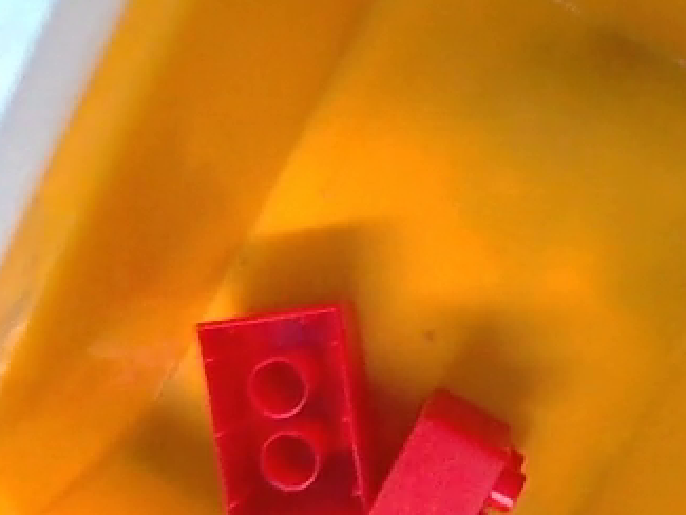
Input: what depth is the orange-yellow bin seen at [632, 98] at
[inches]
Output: 7.1 in
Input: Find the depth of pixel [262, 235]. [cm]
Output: 19.6 cm
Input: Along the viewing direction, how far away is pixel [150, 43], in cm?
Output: 12.3 cm
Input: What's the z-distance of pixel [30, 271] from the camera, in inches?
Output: 5.0 in
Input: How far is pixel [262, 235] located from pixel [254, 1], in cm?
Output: 6.7 cm
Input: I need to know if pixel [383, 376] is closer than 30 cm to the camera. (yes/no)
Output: yes
